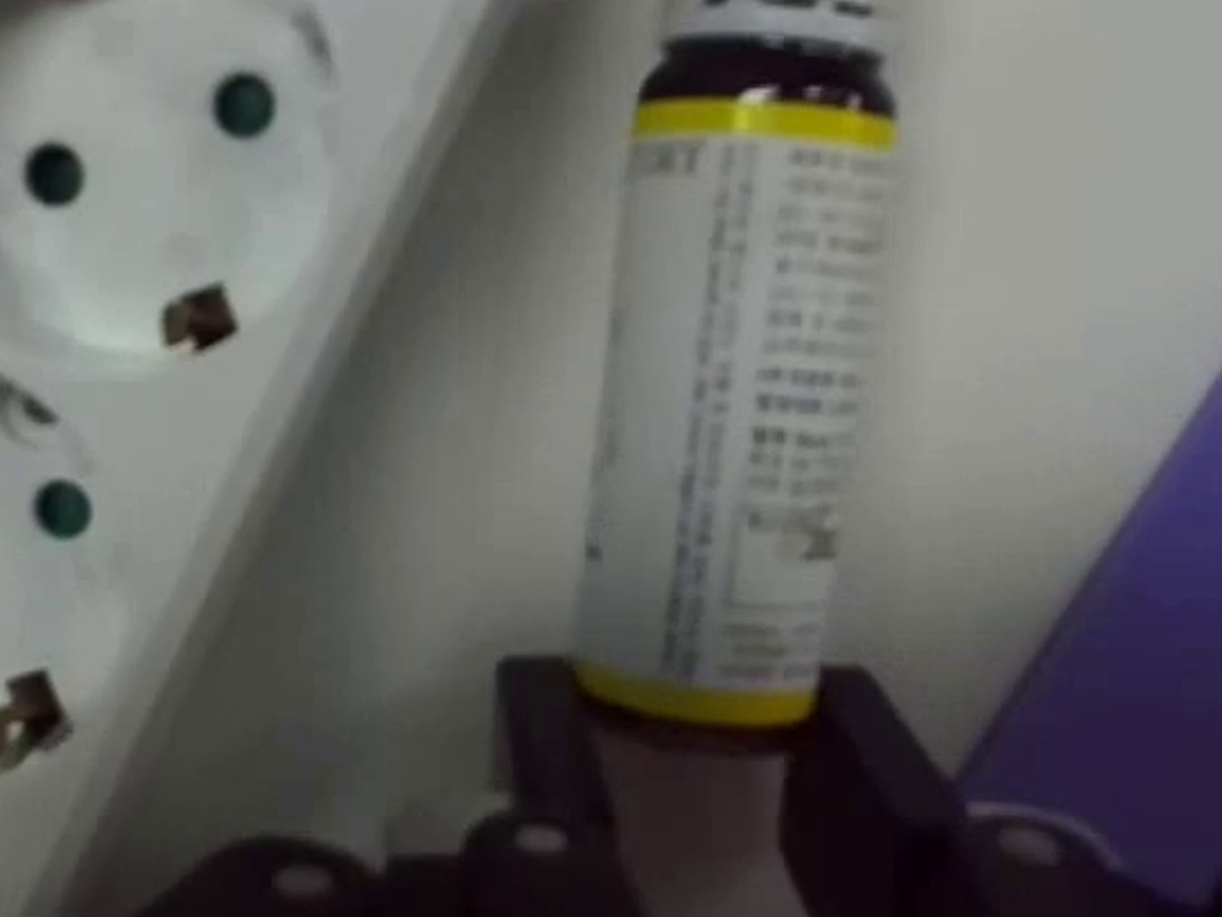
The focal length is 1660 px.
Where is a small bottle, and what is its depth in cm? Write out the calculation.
Location: (753, 249)
Endpoints: (616, 297), (874, 326)
Apparent span = √((874 − 616)² + (326 − 297)²) = 260 px
Real span ≈ 2.4 cm
Depth = focal length × real span / apparent span = 1660 × 2.4 / 260 = 15.3 cm
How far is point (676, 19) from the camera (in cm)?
15.5
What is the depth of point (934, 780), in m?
0.14
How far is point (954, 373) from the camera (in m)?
0.17
